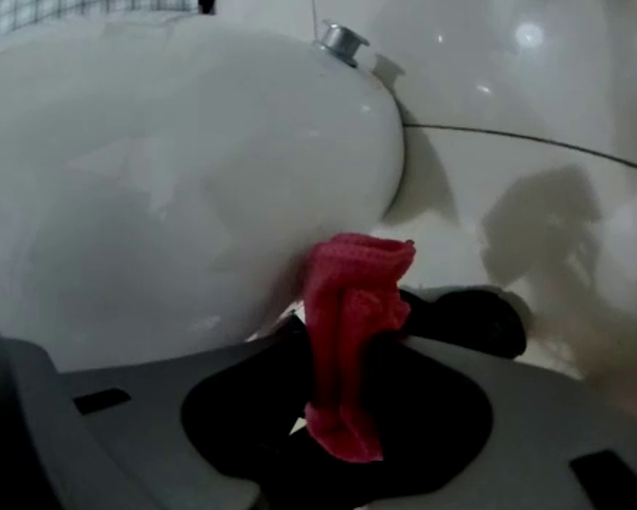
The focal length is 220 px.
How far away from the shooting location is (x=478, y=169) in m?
0.16

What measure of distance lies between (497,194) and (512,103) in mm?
82

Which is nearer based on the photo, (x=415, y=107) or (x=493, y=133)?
(x=493, y=133)

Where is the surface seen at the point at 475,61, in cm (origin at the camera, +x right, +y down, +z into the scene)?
(13.3, -16.1, 11.3)

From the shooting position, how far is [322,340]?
4.00 inches

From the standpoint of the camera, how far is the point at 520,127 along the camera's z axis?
0.12m

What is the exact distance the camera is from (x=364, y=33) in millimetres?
175

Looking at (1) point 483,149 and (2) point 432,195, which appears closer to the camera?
(1) point 483,149

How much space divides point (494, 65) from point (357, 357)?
9.25 inches

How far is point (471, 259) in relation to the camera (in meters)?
0.20

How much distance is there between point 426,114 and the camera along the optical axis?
6.83 inches

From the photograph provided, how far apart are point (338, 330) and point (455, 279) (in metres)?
0.19

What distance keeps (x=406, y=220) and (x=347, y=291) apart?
0.18 meters

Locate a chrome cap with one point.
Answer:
(340, 41)

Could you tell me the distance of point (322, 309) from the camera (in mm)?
101

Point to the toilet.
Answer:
(163, 178)

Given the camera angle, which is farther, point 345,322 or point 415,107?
point 415,107

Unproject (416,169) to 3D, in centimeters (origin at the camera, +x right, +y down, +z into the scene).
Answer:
(10.7, -9.1, 21.1)

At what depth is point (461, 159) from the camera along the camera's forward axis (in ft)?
0.56
